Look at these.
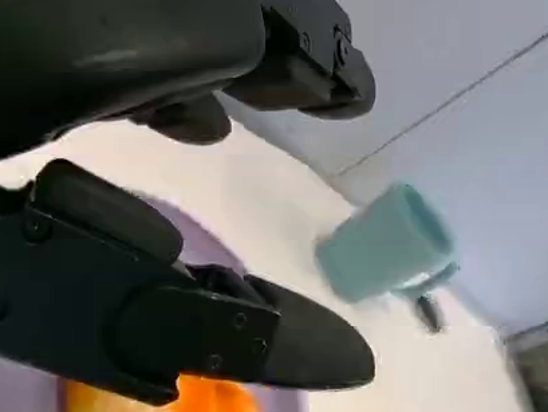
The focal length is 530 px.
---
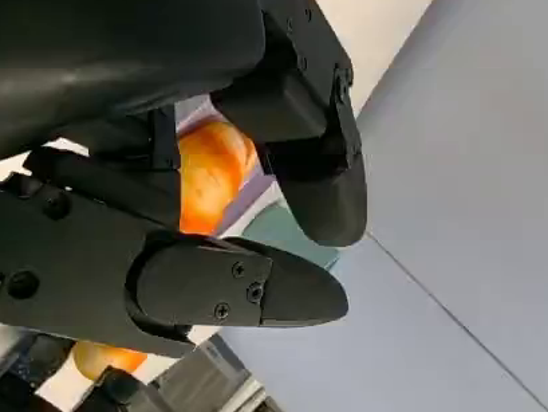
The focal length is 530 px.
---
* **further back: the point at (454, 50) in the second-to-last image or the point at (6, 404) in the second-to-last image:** The point at (454, 50) in the second-to-last image
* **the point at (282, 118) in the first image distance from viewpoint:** 0.507 metres
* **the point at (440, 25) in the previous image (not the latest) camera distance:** 0.440 metres
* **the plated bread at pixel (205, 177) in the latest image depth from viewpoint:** 0.326 metres
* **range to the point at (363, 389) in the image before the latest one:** 0.389 metres
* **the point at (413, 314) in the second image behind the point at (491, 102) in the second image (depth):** 0.133 metres
